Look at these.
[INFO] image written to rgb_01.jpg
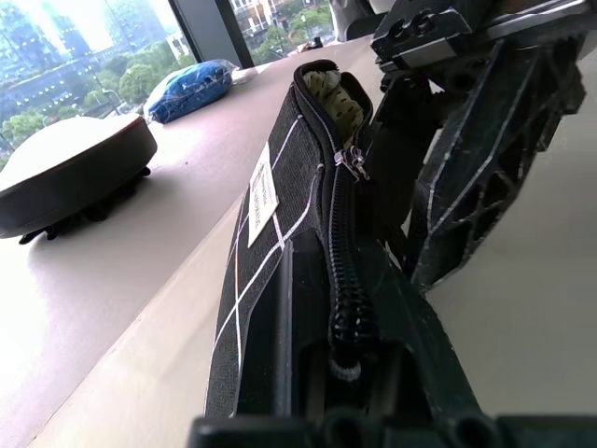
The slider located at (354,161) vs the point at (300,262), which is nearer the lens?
the point at (300,262)

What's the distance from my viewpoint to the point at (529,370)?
0.130 m

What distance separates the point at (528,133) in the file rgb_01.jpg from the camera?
0.094 m

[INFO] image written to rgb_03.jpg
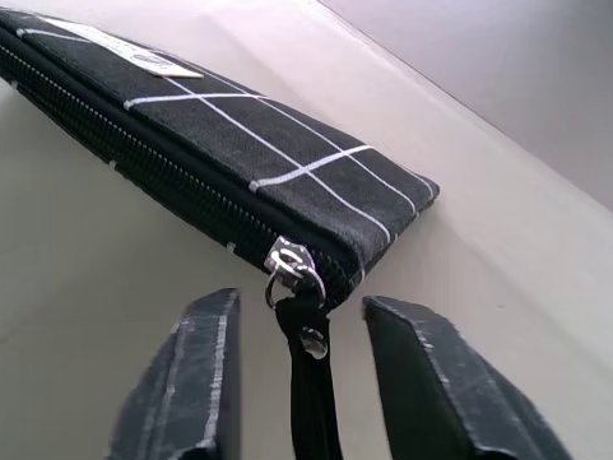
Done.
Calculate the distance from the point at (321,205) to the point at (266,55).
0.159 m

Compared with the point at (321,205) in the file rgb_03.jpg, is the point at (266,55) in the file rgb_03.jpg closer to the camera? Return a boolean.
false

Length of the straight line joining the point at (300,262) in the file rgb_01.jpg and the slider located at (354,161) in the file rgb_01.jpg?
0.044 m

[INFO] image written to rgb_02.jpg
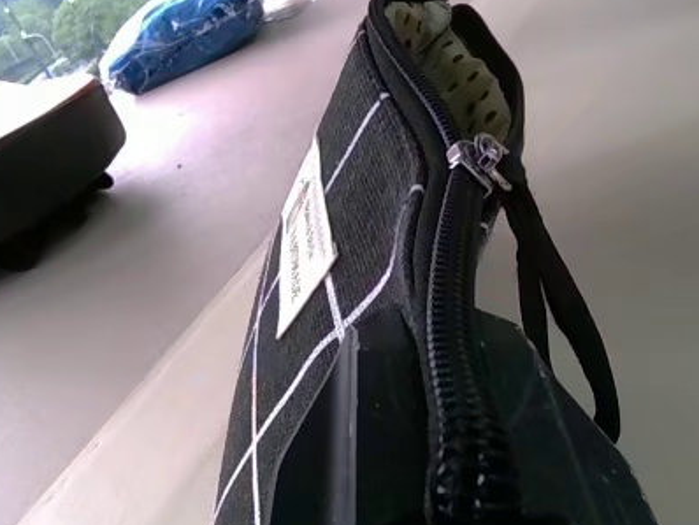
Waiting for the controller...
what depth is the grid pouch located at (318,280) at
0.144 m

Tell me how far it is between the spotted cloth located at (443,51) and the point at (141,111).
0.473 m

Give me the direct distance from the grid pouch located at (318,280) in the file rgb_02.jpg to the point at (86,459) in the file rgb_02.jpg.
0.133 m

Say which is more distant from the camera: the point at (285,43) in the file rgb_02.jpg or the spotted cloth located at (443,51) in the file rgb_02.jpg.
the point at (285,43) in the file rgb_02.jpg

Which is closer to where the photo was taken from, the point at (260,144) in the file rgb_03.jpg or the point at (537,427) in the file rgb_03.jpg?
the point at (537,427) in the file rgb_03.jpg

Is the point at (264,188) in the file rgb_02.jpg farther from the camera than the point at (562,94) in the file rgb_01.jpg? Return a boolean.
true

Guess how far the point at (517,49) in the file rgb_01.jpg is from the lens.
0.098 m

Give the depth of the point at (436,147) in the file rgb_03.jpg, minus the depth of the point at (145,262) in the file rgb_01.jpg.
-0.056 m

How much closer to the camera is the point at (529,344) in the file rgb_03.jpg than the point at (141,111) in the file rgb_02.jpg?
0.411 m

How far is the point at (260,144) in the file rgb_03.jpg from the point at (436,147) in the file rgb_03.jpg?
0.113 m

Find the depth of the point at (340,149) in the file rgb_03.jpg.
0.166 m

